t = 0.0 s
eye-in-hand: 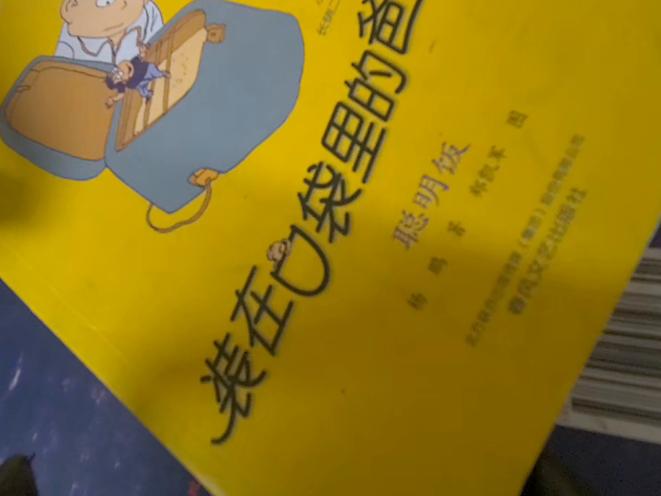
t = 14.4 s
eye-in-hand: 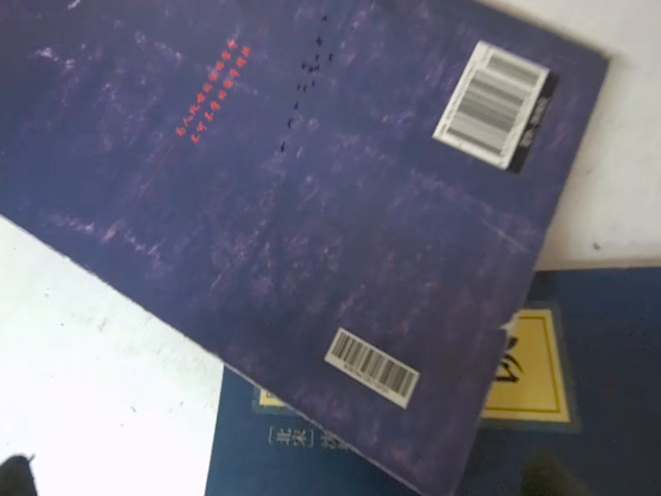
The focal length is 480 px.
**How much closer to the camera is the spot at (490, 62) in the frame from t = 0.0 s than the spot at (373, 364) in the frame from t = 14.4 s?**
2.6 centimetres

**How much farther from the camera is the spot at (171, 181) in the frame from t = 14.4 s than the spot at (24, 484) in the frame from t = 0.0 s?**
6.7 centimetres

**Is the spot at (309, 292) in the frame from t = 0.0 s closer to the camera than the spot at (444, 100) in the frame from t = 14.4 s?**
yes

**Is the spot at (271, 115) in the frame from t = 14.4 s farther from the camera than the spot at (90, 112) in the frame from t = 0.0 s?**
yes

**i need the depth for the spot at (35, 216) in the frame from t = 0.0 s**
approximately 13.4 centimetres

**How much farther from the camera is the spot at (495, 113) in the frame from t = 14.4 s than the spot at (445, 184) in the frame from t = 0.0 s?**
5.4 centimetres

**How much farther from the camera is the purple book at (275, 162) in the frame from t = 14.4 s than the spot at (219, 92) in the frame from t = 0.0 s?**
2.8 centimetres

